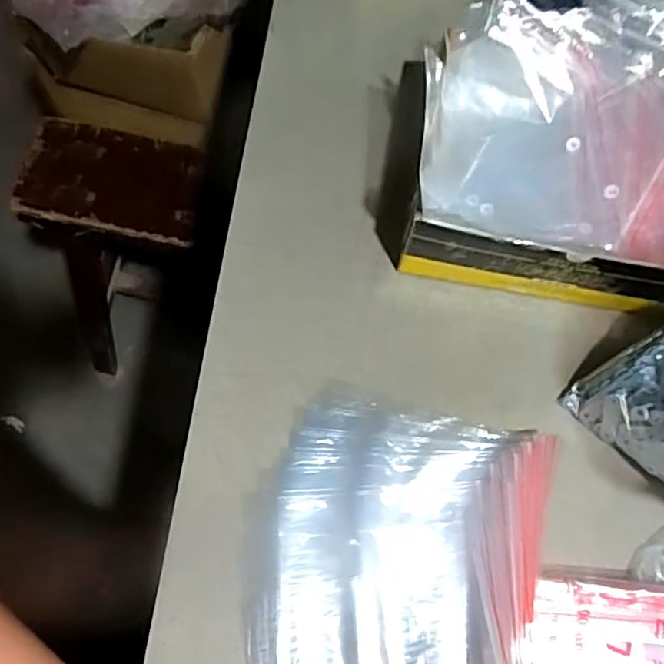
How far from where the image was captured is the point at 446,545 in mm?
437

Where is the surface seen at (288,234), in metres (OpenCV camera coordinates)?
(-0.039, -0.077, 0.553)

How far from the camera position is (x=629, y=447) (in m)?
0.470

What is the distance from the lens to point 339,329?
0.516m

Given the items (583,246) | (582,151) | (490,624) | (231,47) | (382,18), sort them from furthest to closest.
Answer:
1. (231,47)
2. (382,18)
3. (582,151)
4. (583,246)
5. (490,624)

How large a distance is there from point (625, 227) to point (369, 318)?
20.5cm

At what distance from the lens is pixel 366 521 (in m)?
0.442

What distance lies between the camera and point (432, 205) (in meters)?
0.455

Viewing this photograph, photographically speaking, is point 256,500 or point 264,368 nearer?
point 256,500

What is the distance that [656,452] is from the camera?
0.446m

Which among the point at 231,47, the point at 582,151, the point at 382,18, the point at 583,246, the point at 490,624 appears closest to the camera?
the point at 490,624

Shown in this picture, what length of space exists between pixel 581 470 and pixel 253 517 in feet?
0.869

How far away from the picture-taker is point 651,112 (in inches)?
20.55

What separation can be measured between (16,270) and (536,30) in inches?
49.60

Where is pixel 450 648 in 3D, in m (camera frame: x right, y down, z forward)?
(0.089, 0.237, 0.408)

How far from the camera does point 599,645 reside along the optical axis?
0.405 metres

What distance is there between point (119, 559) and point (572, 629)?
1092 mm

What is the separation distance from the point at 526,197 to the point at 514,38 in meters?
0.118

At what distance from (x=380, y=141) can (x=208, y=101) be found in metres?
0.479

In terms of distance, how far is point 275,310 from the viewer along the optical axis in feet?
1.707

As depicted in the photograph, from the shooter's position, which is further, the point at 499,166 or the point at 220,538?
the point at 499,166

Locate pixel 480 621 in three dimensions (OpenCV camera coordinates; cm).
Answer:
(11.2, 21.7, 41.3)

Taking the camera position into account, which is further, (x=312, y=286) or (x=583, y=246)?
(x=312, y=286)
